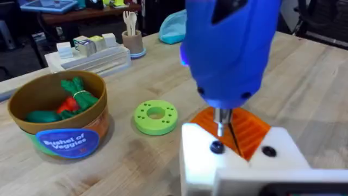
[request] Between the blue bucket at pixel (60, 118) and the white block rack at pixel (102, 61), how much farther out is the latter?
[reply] Around 244 mm, I think.
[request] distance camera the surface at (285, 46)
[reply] It's 746 mm away.
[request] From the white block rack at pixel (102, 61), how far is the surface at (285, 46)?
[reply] 657 mm or so.
